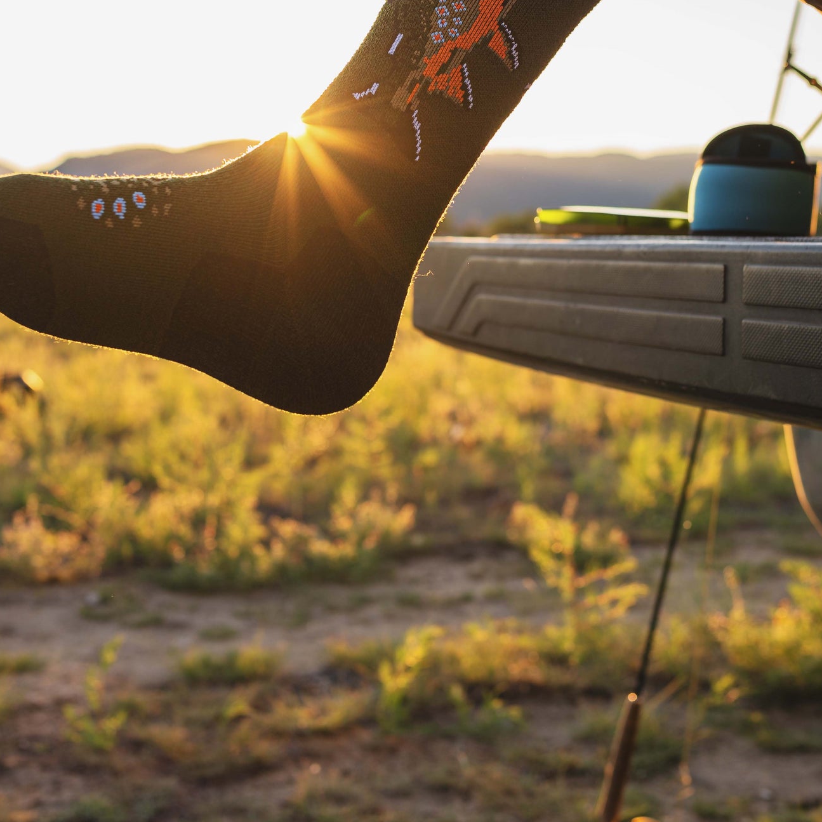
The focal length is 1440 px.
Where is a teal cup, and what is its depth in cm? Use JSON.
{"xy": [753, 185], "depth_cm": 94.7}
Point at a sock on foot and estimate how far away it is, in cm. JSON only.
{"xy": [360, 160], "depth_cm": 75.0}
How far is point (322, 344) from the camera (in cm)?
78.3
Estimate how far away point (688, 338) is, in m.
0.770
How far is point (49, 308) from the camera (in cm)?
75.7
